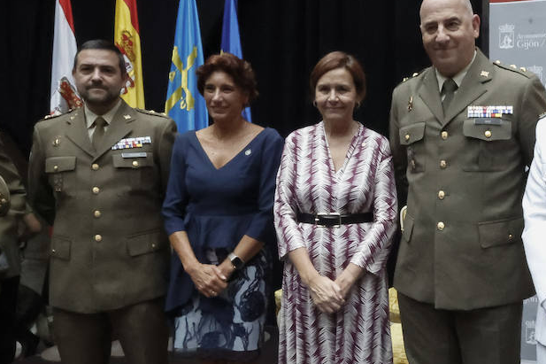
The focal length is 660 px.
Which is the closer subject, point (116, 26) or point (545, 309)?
point (545, 309)

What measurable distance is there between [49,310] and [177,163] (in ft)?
9.25

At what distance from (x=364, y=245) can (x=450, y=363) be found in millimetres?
459

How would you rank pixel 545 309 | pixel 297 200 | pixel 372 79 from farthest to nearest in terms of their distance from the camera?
pixel 372 79
pixel 297 200
pixel 545 309

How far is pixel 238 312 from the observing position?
2.33 metres

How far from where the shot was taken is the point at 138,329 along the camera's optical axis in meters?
2.50

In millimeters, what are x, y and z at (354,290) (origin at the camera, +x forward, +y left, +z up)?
(2110, -265, -352)

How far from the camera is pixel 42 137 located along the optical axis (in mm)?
2664

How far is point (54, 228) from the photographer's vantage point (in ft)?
8.58

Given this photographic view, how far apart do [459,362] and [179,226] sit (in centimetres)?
108

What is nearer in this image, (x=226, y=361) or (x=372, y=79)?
(x=226, y=361)

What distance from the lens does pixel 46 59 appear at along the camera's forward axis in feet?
16.3

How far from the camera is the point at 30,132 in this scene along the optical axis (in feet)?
15.6

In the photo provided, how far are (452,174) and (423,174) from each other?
0.34ft

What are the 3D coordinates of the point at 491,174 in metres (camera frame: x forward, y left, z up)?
(1.89, -0.65, 0.02)

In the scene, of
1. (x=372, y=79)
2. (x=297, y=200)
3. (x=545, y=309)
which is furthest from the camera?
(x=372, y=79)

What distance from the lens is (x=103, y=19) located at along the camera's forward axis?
515cm

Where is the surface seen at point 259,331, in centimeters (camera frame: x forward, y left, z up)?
(234, 4, -53)

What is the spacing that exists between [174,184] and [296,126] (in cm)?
224

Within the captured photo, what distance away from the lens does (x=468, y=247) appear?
187 centimetres

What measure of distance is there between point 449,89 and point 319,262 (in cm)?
69

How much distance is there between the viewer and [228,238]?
2362 mm
